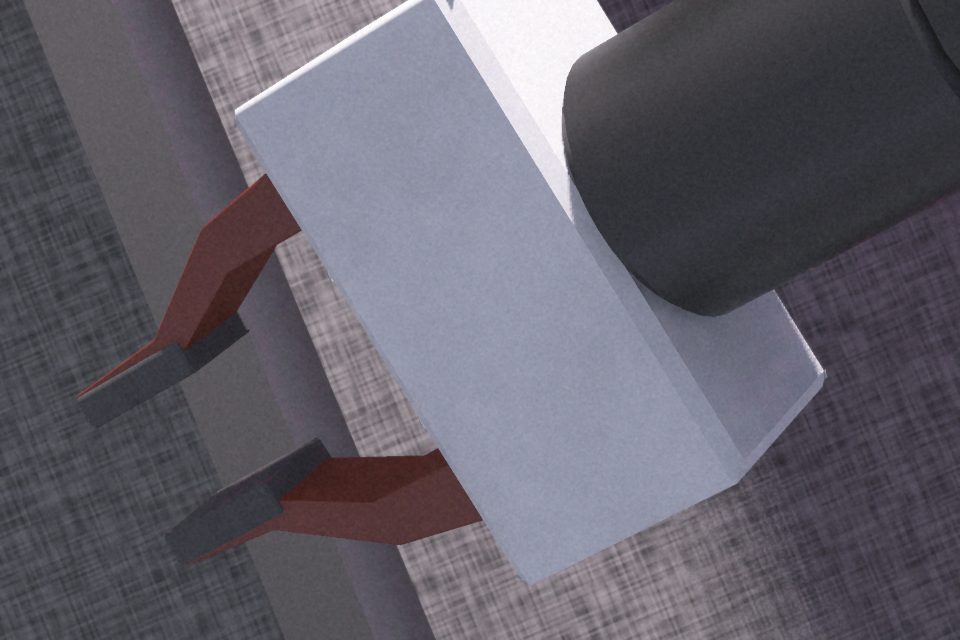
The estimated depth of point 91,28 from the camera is 891 mm.
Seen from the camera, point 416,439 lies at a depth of 1734 mm.
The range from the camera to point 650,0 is 1750 mm.
